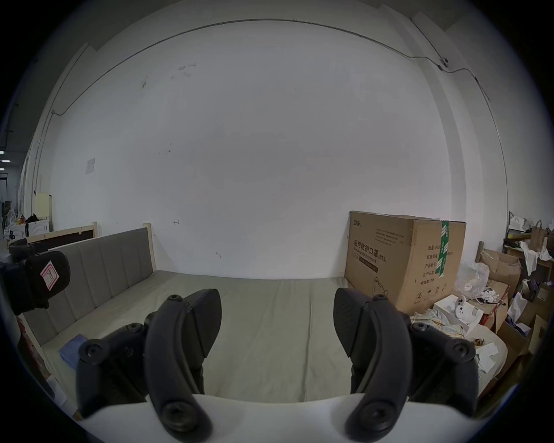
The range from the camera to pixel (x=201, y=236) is 1.075 metres.
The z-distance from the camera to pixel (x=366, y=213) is 0.879 metres.
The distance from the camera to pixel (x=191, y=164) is 1.021 metres.
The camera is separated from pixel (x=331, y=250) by 1.121 metres.
